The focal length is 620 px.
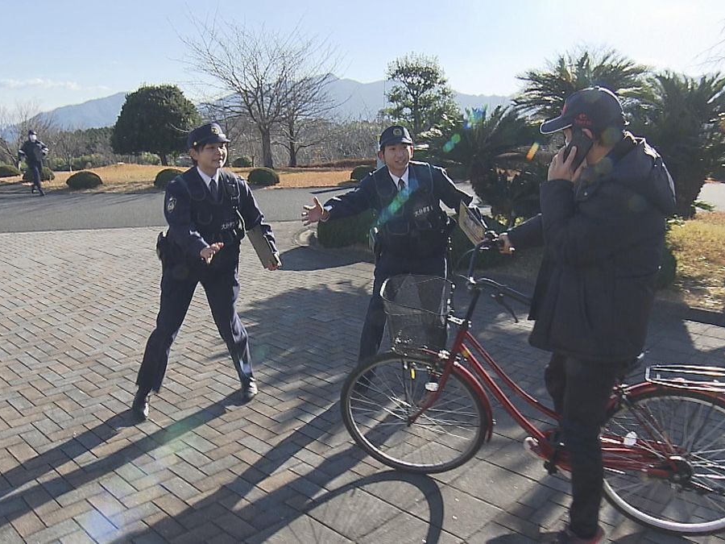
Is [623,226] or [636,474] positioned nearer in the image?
[623,226]

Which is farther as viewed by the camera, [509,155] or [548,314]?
[509,155]

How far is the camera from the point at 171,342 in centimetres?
399

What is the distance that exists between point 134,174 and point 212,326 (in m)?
20.1

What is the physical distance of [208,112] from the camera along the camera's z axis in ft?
93.1

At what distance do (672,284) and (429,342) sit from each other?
16.4ft

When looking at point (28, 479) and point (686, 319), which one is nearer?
point (28, 479)

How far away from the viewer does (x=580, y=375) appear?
8.43ft

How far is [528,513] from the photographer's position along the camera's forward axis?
121 inches

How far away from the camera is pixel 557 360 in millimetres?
2956

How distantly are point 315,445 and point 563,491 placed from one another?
55.0 inches

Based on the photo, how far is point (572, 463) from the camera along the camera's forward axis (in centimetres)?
267

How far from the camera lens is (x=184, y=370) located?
16.0 ft

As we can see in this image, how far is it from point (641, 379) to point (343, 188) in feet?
54.7

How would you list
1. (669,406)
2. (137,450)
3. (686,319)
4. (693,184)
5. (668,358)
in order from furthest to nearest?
(693,184) → (686,319) → (668,358) → (137,450) → (669,406)

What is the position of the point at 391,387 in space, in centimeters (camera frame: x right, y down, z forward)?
(16, 63, 343)

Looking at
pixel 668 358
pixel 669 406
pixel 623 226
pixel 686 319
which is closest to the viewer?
pixel 623 226

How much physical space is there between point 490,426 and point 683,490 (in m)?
0.89

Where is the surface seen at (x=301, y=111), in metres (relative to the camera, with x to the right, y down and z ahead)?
(-2.75, -7.23, 27.97)

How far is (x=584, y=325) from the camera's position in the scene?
96.6 inches

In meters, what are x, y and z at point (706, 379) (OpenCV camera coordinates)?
(2.29, 0.72, 4.24)

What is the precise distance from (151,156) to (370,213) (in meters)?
29.3

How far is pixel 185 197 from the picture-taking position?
3.71 m
